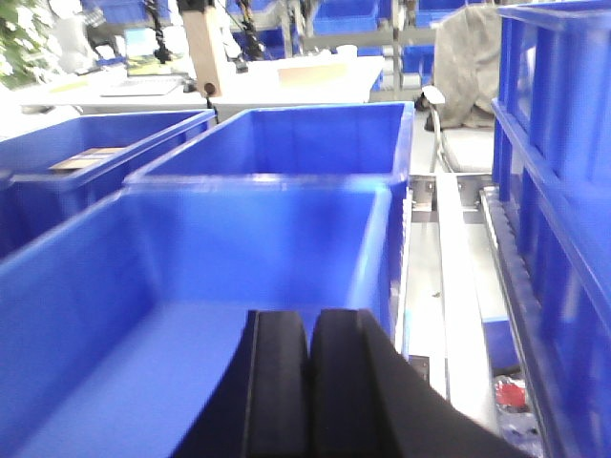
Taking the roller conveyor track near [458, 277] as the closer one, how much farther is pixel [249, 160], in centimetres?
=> Around 34.3 cm deeper.
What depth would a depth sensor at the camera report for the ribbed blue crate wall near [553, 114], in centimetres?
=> The ribbed blue crate wall near [553, 114] sits about 49.9 cm away.
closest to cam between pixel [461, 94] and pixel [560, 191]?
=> Looks like pixel [560, 191].
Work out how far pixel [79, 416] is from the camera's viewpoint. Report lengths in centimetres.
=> About 43.8 cm from the camera.
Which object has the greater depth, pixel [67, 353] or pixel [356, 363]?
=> I think pixel [67, 353].
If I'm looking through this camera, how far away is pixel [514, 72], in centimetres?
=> The camera is 72.9 cm from pixel [514, 72].
